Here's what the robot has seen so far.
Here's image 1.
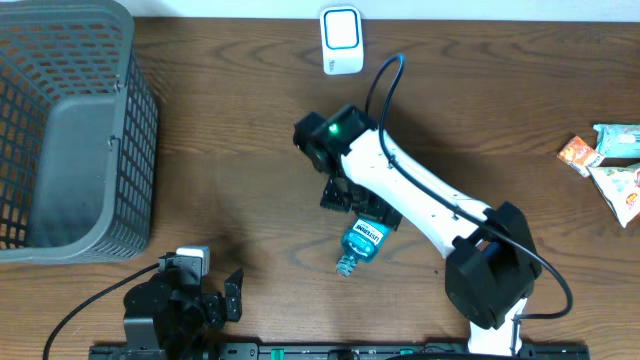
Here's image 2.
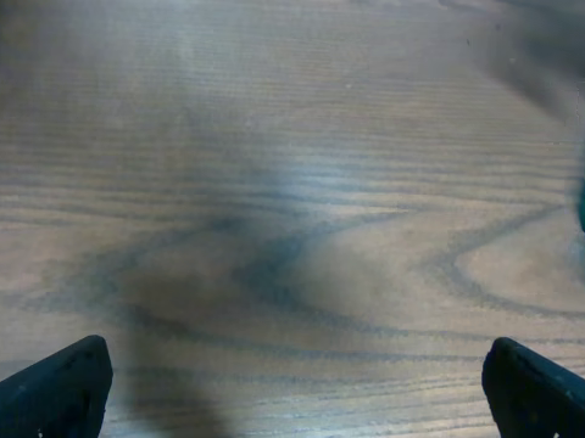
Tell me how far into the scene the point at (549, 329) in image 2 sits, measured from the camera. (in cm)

23.5 centimetres

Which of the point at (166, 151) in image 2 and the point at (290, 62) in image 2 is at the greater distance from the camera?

the point at (290, 62) in image 2

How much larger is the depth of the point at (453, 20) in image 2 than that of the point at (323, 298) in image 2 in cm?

9.9 centimetres

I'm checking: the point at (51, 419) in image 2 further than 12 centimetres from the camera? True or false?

false

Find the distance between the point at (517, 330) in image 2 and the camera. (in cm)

23.2 centimetres

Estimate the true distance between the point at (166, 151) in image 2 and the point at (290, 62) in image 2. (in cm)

10.9 centimetres

